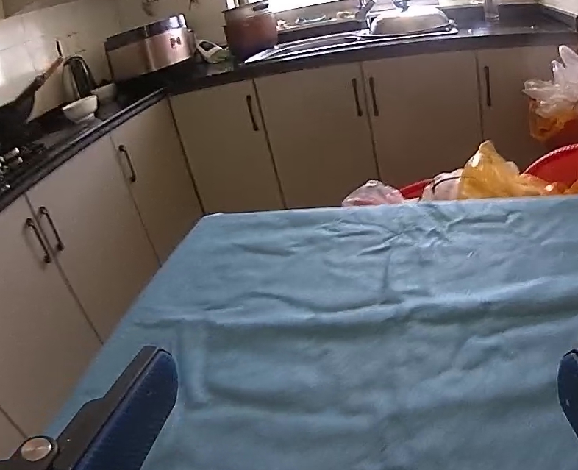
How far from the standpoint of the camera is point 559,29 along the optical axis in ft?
3.660

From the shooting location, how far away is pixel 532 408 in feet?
0.895

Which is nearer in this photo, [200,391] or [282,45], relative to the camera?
[200,391]

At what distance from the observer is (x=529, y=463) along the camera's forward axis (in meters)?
0.238

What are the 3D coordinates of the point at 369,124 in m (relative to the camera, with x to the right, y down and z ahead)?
(0.261, -0.365, 1.448)

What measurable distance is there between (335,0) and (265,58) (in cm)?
57.8

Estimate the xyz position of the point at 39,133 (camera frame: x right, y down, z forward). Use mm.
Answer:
(-866, -328, 1350)

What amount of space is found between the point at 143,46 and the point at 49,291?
918 millimetres

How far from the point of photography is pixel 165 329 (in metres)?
0.451

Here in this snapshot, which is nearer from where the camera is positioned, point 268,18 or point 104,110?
point 104,110

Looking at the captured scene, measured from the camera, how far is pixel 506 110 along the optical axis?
50.27 inches

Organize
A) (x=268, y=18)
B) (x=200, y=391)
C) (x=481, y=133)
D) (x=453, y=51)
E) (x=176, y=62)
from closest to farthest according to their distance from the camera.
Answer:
1. (x=200, y=391)
2. (x=453, y=51)
3. (x=481, y=133)
4. (x=176, y=62)
5. (x=268, y=18)

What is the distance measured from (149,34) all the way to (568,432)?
64.72 inches

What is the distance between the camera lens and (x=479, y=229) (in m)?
0.475

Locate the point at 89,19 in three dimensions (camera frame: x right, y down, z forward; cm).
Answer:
(-99.7, -99.5, 184.1)

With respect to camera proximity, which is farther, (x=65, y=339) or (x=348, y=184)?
(x=348, y=184)

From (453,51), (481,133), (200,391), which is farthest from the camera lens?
(481,133)

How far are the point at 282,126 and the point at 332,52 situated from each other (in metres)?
0.312

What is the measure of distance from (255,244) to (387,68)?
3.285 ft

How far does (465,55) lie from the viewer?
4.058 ft

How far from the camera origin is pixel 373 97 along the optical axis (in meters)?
1.396

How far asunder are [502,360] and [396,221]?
0.799ft

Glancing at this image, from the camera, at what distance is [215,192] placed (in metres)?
1.765
